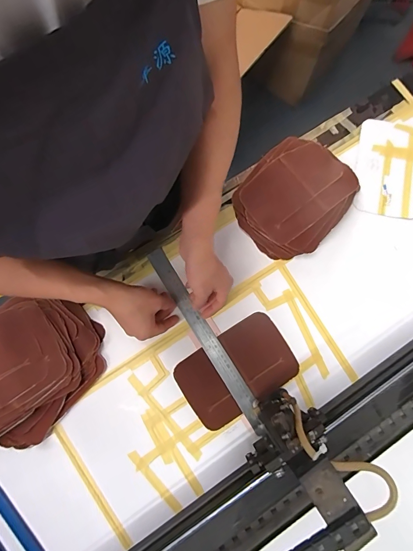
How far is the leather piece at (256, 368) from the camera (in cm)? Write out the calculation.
Opposite edges: (187, 402), (283, 338)
Physical span ≈ 20.6 cm
Span in the image = √((283 − 187)² + (402 − 338)²) = 115 px
Focal length ≈ 340 px
Depth = focal length × physical span ÷ span in the image = 340 × 20.6 ÷ 115 = 60.9 cm
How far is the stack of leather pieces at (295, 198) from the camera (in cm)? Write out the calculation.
Opposite edges: (332, 153), (254, 244)
Physical span ≈ 22.1 cm
Span in the image = √((332 − 254)² + (244 − 153)²) = 120 px
Depth = focal length × physical span ÷ span in the image = 340 × 22.1 ÷ 120 = 62.6 cm
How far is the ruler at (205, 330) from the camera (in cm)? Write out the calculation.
Opposite edges: (152, 251), (265, 432)
Physical span ≈ 37.6 cm
Span in the image = √((265 − 152)² + (432 − 251)²) = 213 px
Depth = focal length × physical span ÷ span in the image = 340 × 37.6 ÷ 213 = 60.0 cm
